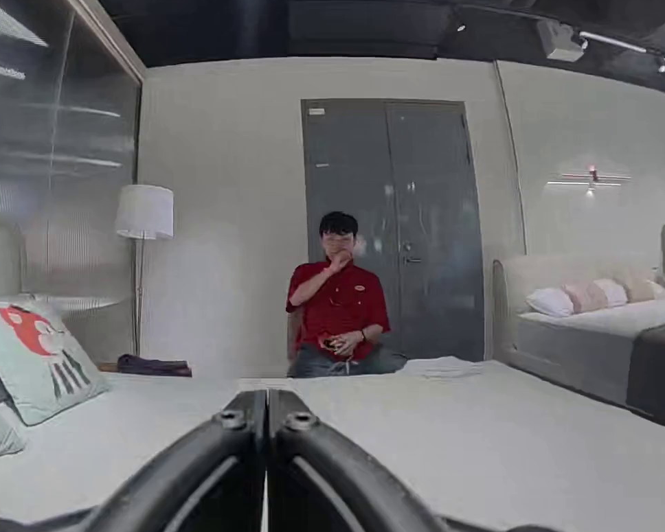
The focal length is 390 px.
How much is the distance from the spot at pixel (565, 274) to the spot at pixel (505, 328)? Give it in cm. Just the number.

70

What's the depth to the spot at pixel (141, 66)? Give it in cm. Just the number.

279

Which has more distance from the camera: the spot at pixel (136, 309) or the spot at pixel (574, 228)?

spot at pixel (574, 228)

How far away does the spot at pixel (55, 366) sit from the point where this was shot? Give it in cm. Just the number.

91

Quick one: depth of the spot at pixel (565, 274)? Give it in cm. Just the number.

298

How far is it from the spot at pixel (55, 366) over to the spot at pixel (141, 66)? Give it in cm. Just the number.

290

